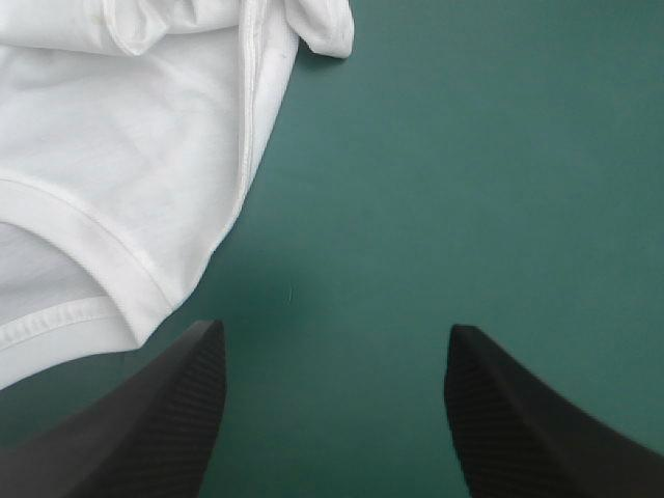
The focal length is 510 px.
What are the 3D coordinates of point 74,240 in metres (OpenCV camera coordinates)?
(-0.120, 0.007, 0.242)

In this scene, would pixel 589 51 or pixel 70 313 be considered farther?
pixel 589 51

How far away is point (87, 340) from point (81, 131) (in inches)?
3.91

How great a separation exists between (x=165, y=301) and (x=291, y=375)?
7.4 centimetres

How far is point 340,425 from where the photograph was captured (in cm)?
26.8

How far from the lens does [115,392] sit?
8.7 centimetres

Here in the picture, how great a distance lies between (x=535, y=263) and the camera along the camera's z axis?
0.297m

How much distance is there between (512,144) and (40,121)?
0.247 meters

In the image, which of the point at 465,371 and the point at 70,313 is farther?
the point at 70,313

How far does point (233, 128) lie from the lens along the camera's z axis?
26.2 cm

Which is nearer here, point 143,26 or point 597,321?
point 143,26

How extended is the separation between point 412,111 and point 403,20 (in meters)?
0.052

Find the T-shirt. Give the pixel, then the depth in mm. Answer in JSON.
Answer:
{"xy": [126, 136], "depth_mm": 251}

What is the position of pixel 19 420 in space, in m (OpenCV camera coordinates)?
(-0.143, 0.090, 0.237)

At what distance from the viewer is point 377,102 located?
0.283m

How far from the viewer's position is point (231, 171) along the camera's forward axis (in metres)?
0.261

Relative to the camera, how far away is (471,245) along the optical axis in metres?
0.289

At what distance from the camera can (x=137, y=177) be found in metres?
0.250
